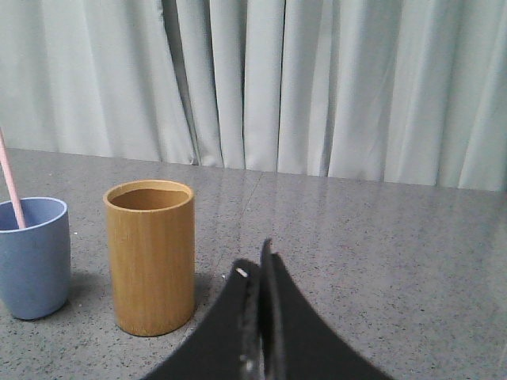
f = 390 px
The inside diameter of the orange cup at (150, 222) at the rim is 3.1 inches.
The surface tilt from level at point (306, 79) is 87°.
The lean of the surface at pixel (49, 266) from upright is 7°.
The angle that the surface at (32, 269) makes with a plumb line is 7°.
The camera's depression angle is 21°.
